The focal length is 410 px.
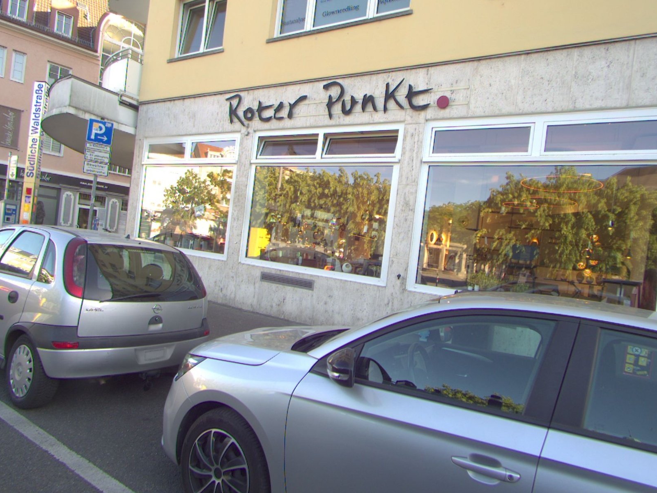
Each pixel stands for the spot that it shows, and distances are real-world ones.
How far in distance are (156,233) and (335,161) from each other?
548 cm

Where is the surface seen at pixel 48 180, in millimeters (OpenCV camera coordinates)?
(-16095, -3632, 23722)

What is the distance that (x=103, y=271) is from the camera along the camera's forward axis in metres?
3.49

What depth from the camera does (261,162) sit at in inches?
320

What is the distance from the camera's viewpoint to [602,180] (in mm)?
6146

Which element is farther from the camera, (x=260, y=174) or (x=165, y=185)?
(x=165, y=185)

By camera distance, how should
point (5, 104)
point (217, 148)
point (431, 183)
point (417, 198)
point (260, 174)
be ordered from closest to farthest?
point (417, 198)
point (431, 183)
point (260, 174)
point (217, 148)
point (5, 104)

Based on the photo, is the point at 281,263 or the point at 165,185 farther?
the point at 165,185

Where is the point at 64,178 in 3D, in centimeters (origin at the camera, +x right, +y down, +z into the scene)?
(-1551, -381, 2417)

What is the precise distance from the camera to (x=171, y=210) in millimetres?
11065

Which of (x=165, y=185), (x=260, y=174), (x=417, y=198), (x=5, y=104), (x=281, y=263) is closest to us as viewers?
(x=417, y=198)

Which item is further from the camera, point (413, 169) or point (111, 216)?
point (111, 216)

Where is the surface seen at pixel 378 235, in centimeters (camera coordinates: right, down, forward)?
(334, -69, 2676)

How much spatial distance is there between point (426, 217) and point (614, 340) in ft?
16.5

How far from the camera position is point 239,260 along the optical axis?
830 centimetres

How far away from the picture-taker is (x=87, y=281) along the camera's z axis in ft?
10.9

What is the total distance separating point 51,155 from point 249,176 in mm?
21513

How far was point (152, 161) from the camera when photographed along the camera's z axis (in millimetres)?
10025

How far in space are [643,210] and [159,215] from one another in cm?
1127

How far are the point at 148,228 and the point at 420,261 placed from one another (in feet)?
23.9

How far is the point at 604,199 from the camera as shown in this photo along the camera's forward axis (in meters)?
11.8

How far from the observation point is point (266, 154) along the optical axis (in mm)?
8616

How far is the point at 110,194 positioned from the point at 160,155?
17.7 m
